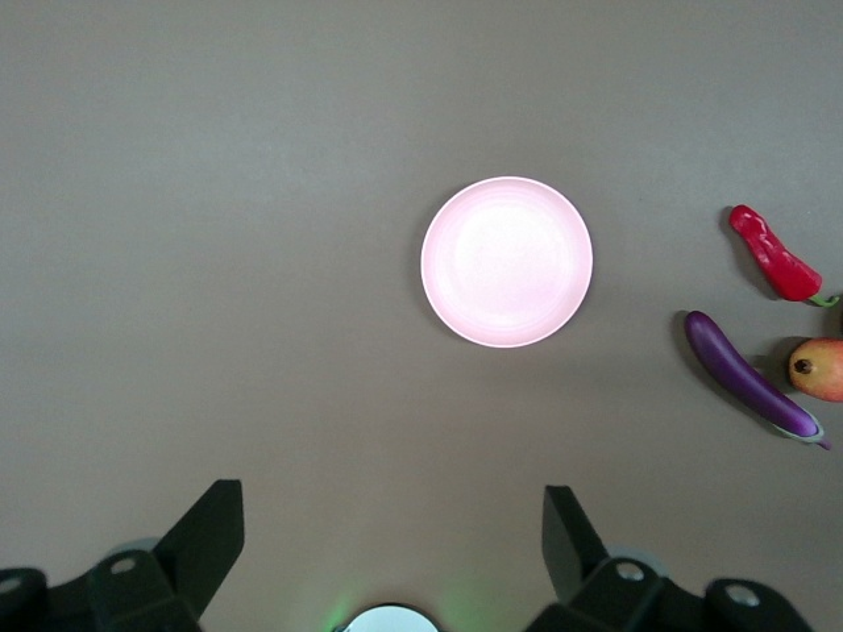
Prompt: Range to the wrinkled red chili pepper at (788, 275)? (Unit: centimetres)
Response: The depth is 58.6 centimetres.

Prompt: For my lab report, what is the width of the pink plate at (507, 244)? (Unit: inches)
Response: 7.8 inches wide.

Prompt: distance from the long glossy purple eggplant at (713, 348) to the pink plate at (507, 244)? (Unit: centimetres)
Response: 27.1 centimetres or so.

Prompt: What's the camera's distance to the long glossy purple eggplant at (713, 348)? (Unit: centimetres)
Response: I'd say 59.7 centimetres.

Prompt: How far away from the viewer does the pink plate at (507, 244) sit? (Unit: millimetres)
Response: I'd say 609 millimetres.

